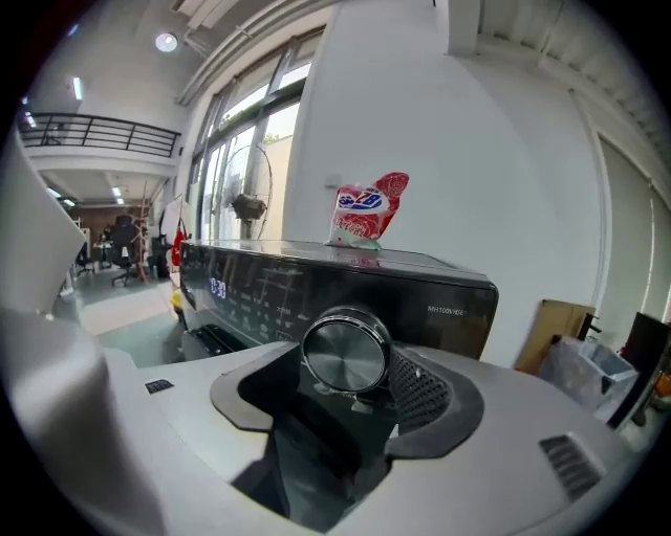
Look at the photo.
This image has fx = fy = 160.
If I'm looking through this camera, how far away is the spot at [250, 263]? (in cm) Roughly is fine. 15 cm
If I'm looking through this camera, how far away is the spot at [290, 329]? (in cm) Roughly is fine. 13 cm
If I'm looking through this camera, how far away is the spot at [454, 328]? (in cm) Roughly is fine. 9 cm
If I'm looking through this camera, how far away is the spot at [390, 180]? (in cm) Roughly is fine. 39 cm
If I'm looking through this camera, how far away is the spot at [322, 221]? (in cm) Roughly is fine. 97 cm
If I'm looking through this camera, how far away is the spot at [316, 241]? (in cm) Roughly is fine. 100 cm
